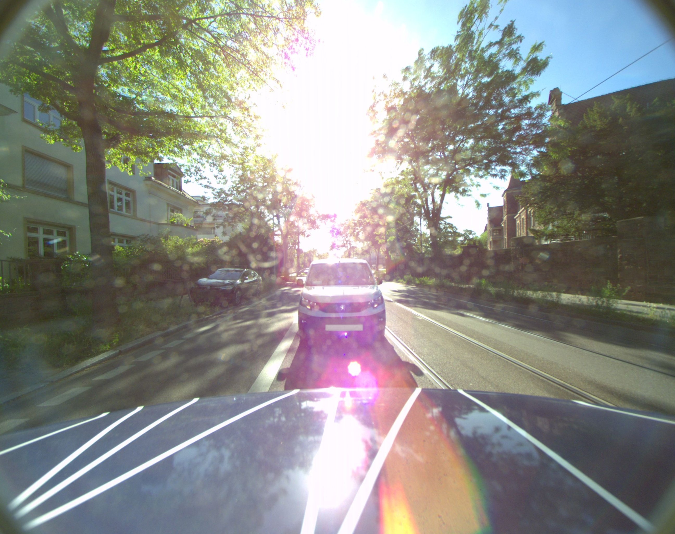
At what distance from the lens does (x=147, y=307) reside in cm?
777

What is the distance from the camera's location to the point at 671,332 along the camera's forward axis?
5.02 metres

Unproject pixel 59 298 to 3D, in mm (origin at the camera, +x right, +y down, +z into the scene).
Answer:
(-8606, 874, 7295)

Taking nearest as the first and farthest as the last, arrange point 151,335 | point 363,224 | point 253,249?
point 151,335 < point 253,249 < point 363,224

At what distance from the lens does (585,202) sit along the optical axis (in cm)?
1213

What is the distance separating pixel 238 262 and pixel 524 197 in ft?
87.2

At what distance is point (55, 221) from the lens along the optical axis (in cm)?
1162

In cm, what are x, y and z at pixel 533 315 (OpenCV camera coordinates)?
(638, 151, 775)

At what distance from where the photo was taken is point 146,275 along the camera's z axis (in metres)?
11.0

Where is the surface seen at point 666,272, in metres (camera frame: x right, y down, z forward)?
(10.05, 0.08, 7.28)

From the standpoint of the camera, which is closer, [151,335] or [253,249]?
[151,335]

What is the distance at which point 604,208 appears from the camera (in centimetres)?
1319

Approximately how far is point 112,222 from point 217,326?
13.4 metres

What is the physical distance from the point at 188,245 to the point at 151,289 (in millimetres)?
8662

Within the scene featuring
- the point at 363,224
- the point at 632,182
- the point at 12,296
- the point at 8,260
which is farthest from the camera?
the point at 363,224

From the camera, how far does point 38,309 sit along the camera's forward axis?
673 cm

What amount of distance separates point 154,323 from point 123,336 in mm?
998

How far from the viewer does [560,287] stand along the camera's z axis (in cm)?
1058

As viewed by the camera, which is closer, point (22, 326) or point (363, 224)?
point (22, 326)

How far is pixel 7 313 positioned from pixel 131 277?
394cm

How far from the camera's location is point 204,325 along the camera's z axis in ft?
24.8

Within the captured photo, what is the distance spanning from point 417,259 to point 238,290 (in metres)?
21.8
